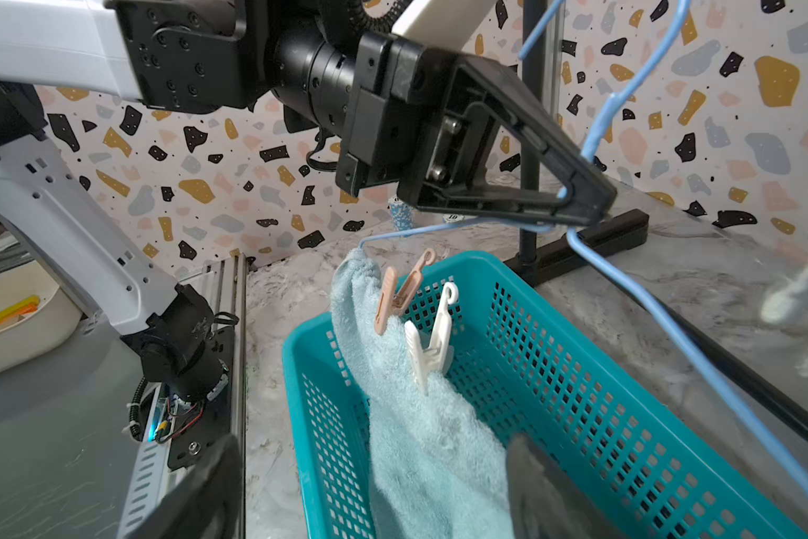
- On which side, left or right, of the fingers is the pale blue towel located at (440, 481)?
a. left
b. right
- b.
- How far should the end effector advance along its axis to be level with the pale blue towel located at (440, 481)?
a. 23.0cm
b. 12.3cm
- b.
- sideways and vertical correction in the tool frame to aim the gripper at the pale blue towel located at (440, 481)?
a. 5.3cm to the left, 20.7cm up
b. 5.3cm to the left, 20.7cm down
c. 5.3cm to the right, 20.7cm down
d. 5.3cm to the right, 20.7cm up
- c.
